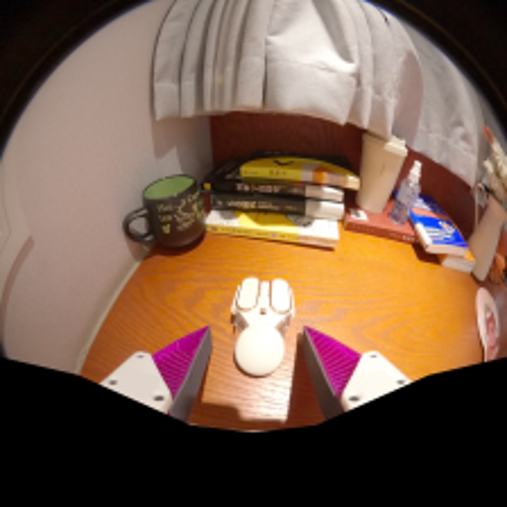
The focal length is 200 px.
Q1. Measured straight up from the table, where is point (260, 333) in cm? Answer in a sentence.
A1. Its height is 3.2 centimeters.

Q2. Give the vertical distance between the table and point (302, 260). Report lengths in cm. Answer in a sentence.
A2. It's 0.0 centimeters up.

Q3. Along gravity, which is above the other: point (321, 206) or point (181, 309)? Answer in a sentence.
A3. It's point (321, 206).

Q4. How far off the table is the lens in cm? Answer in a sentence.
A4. The camera is at 20.0 centimeters.

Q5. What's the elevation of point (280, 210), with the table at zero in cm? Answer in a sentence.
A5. It's 3.6 centimeters up.

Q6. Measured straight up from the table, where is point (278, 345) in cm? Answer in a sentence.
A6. Its height is 2.7 centimeters.

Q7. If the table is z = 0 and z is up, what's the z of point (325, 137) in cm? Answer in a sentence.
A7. It's 13.4 centimeters up.

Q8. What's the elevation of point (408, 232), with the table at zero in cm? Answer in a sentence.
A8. Its height is 2.4 centimeters.

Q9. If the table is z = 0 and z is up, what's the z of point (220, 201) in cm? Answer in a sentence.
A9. Its height is 4.3 centimeters.

